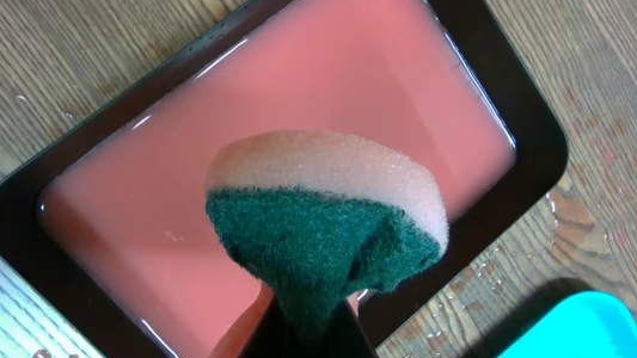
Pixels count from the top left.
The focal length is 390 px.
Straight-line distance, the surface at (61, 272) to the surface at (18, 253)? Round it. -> roughly 1 inch
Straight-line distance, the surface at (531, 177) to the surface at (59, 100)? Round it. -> roughly 11 inches
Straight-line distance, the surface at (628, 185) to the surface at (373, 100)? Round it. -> roughly 9 inches
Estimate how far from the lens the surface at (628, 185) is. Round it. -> roughly 12 inches
